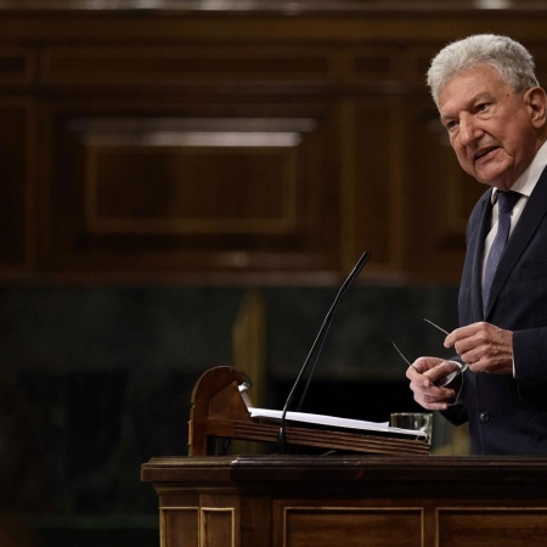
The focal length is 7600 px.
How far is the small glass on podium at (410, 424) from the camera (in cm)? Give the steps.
Edge pixels: (389, 425), (432, 425)
Actual size ≈ 7.0 cm
Apparent size = 432 - 389 = 43 px
Distance = focal length × actual size / apparent size = 7600 × 7.0 / 43 = 1237.2 cm
